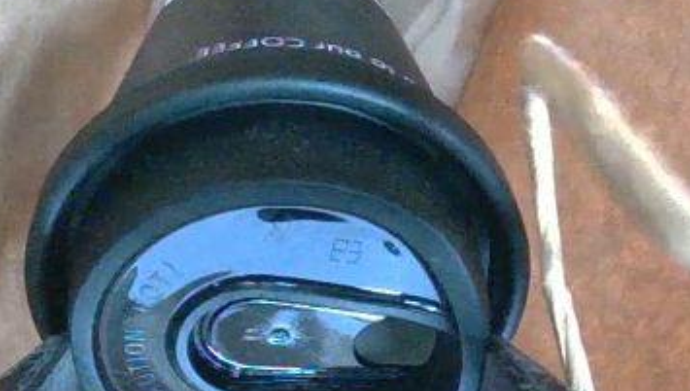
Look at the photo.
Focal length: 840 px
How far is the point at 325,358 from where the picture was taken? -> 0.133 m
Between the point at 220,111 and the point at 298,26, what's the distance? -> 0.028 m
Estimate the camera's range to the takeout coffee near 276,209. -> 0.116 m
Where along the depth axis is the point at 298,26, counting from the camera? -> 0.145 m
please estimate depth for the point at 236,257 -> 0.121 m
